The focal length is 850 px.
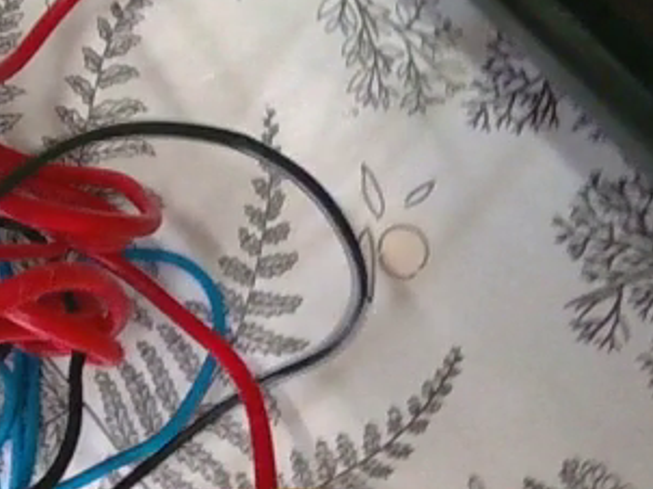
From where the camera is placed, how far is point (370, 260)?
122mm

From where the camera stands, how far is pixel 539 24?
0.092 m

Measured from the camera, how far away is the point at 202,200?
0.125m

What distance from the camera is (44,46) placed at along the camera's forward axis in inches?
5.07

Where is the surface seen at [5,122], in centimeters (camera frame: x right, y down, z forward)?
(-5.1, -1.9, 12.9)

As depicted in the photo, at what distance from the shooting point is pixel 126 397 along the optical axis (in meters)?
0.125

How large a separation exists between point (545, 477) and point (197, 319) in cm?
5.2

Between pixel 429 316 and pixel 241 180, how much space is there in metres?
0.033

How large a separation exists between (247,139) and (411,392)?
1.71 inches

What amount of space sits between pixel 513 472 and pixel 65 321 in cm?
6.3

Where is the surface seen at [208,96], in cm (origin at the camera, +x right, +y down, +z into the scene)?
(-1.8, -2.2, 12.6)

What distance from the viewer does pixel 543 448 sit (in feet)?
0.387

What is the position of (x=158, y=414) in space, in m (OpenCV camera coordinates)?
(-0.025, 0.025, 0.124)

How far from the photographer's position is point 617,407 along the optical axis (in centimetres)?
11.7

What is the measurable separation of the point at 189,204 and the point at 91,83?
0.98 inches

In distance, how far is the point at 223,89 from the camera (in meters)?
0.125

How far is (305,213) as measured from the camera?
4.85 inches
